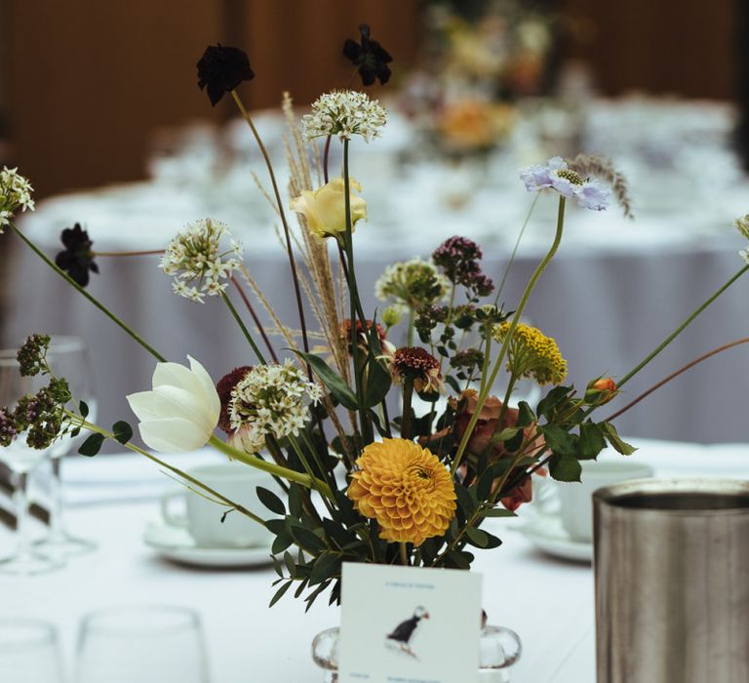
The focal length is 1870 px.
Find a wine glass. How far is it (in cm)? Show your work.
Location: (81, 390)
Opposite edges: (61, 558), (73, 338)
Apparent size = sqrt((73 - 61)^2 + (558 - 338)^2) = 220 px
Real size: about 21.6 cm
Depth = focal length * real size / apparent size = 1870 * 21.6 / 220 = 183.6 cm
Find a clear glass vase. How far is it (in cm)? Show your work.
Location: (490, 654)
Opposite edges: (312, 654), (521, 652)
Apparent size = sqrt((521 - 312)^2 + (654 - 652)^2) = 209 px
Real size: about 16.3 cm
Depth = focal length * real size / apparent size = 1870 * 16.3 / 209 = 145.8 cm
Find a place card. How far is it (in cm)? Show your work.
Location: (409, 624)
Opposite edges: (340, 622), (480, 626)
Apparent size = sqrt((480 - 340)^2 + (626 - 622)^2) = 140 px
Real size: about 9.8 cm
Depth = focal length * real size / apparent size = 1870 * 9.8 / 140 = 130.9 cm
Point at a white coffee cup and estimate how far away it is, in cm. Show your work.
Location: (213, 512)
Opposite edges: (161, 511), (277, 493)
Apparent size = sqrt((277 - 161)^2 + (511 - 493)^2) = 117 px
Real size: about 11.2 cm
Depth = focal length * real size / apparent size = 1870 * 11.2 / 117 = 179.0 cm
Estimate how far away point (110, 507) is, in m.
2.056
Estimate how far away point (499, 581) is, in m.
1.748
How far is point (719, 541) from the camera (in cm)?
126.0
